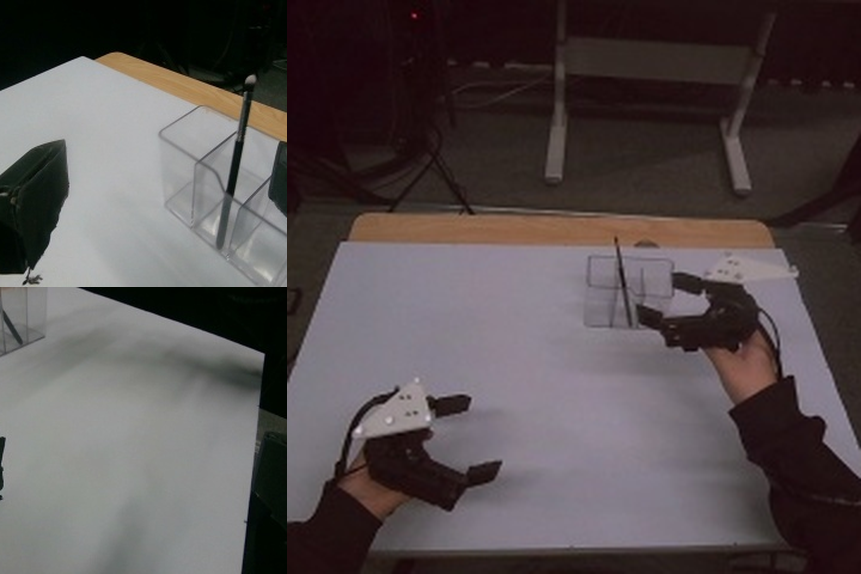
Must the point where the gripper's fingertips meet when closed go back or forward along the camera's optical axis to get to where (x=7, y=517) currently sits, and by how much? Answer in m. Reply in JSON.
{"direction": "forward", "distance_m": 0.060}

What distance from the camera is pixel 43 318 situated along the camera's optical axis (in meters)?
0.356

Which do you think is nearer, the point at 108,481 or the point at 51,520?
the point at 51,520

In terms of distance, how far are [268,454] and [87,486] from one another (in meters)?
0.155

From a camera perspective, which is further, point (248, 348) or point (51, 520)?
point (248, 348)

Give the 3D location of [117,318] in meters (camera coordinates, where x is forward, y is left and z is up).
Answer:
(0.492, 0.050, 0.213)

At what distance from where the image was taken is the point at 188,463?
0.264 m

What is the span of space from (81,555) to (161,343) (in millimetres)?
374

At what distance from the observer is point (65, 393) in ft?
0.956

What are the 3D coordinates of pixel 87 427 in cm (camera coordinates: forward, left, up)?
(26.2, 5.7, 0.3)

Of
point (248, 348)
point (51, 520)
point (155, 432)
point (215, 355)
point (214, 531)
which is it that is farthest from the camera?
point (248, 348)

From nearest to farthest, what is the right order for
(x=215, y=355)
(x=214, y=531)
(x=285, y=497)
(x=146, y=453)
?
1. (x=285, y=497)
2. (x=214, y=531)
3. (x=146, y=453)
4. (x=215, y=355)

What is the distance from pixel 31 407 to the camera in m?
0.260

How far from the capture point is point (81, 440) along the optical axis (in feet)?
0.809

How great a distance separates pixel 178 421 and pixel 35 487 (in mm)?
178

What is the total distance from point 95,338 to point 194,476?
10.89 inches

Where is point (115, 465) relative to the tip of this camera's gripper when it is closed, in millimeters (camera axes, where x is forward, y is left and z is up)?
(122, 18, -25)

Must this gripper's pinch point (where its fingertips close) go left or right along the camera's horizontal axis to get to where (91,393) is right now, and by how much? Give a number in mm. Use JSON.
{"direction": "left", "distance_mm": 54}

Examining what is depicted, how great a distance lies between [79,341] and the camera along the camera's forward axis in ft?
1.286

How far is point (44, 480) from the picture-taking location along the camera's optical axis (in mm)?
204

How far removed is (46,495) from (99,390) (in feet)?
0.517

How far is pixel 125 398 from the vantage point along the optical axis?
31.5 cm

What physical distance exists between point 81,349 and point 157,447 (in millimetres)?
203

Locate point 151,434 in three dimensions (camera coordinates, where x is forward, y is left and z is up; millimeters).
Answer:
(280, -7, -4)

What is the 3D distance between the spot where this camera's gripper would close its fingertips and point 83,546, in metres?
0.102

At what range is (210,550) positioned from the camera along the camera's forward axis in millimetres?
204

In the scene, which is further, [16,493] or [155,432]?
[155,432]
